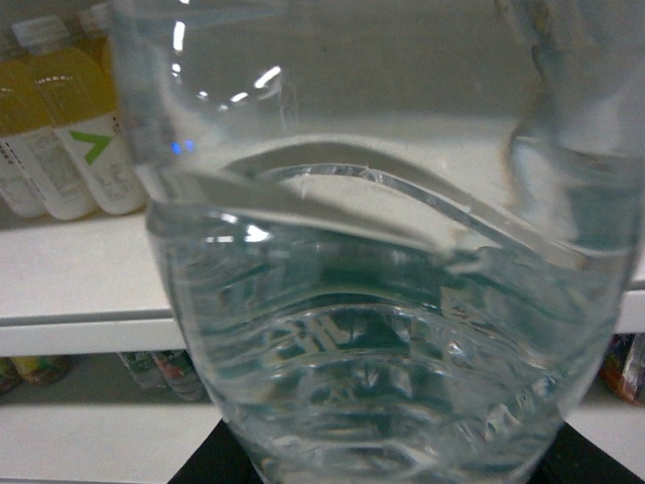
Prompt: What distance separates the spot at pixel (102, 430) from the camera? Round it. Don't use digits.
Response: fifty-seven centimetres

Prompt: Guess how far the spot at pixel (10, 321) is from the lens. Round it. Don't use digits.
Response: thirty-two centimetres

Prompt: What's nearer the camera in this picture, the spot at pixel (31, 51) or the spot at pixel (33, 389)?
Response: the spot at pixel (31, 51)

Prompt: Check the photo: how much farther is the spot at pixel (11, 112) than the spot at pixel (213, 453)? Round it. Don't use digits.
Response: thirty-one centimetres

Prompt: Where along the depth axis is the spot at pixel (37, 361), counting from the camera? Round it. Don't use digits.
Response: sixty-two centimetres

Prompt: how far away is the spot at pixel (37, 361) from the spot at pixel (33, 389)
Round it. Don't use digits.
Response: seven centimetres

